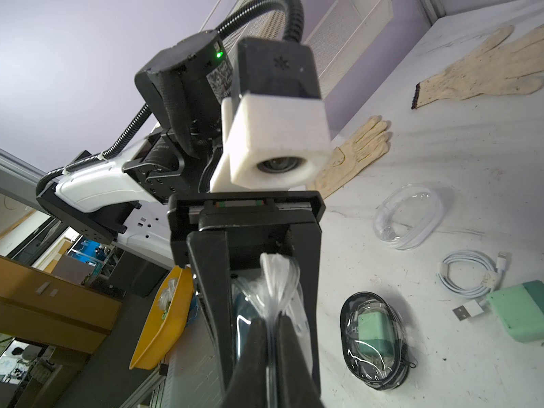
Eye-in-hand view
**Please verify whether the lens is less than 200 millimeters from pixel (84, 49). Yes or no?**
No.

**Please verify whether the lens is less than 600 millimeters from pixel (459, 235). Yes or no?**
Yes.

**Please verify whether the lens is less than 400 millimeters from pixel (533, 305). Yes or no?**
Yes.

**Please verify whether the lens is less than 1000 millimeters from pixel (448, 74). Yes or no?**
Yes.

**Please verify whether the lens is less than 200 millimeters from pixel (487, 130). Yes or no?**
No.

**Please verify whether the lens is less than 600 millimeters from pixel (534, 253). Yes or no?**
Yes.

